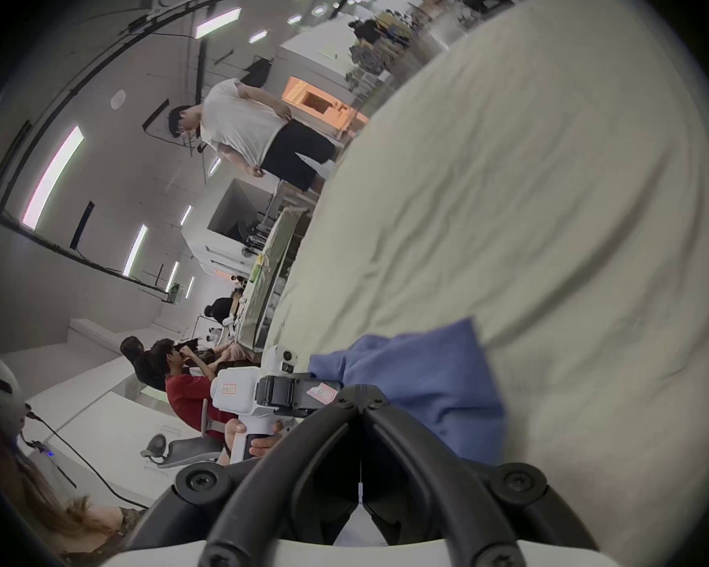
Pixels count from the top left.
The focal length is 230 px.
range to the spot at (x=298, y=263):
915 mm
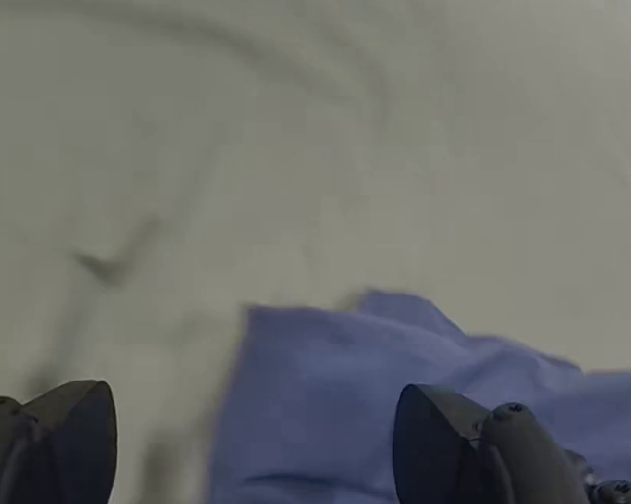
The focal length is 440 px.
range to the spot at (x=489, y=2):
403 mm
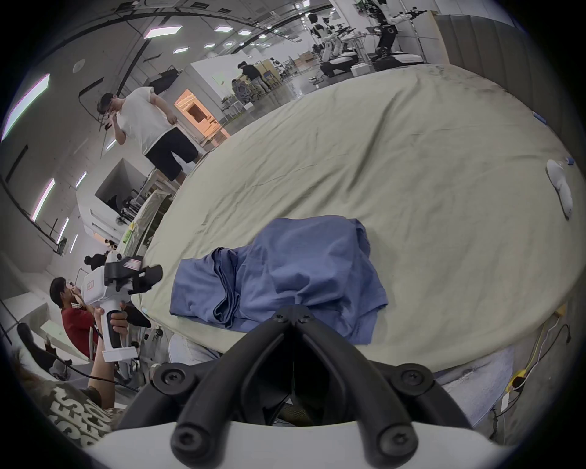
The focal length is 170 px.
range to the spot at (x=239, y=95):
4788 mm
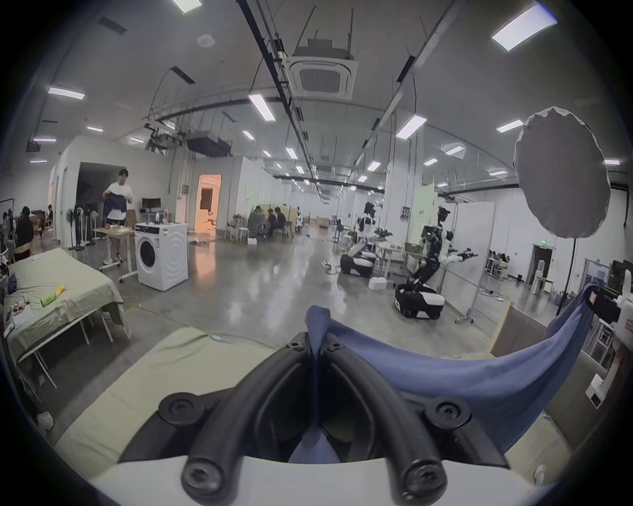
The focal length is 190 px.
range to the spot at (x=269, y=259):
4424 mm
